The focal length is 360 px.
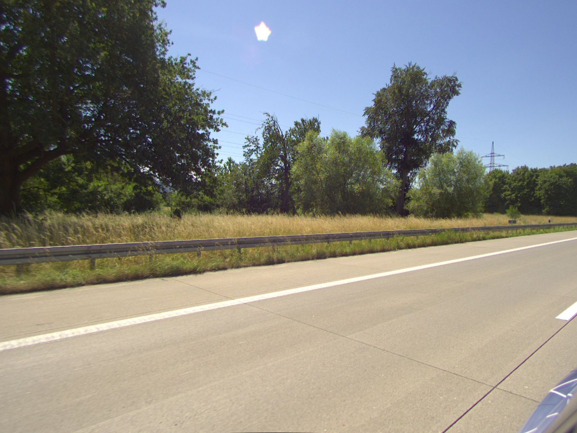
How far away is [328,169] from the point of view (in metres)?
32.5

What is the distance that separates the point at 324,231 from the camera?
42.3 feet

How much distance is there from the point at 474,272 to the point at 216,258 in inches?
257

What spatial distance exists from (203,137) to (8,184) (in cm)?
1007

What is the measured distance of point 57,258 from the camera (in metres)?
7.30

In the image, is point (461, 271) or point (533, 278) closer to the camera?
point (533, 278)

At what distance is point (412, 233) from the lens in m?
17.1

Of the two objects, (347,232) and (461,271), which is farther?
(347,232)

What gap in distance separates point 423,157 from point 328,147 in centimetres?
2729

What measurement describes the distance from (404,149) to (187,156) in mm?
42054

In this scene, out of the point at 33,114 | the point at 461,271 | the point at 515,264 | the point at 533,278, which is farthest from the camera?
the point at 33,114

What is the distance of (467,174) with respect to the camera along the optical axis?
39050mm

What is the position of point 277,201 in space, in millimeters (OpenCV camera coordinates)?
(-1487, -1956, 47167)

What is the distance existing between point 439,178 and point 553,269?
1314 inches

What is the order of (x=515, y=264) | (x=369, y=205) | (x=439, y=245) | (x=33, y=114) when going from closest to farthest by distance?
1. (x=515, y=264)
2. (x=33, y=114)
3. (x=439, y=245)
4. (x=369, y=205)

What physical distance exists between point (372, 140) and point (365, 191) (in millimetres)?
5601

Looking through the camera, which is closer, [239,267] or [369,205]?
[239,267]

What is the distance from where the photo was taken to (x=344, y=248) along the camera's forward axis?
1293 centimetres

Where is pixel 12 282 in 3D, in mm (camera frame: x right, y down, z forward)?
(-5088, 1166, 6409)

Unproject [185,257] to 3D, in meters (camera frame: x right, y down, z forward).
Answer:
(-2.70, 1.01, 9.23)

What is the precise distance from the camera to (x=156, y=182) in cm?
1493

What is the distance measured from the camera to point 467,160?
3815cm

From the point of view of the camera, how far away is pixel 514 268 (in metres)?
9.79
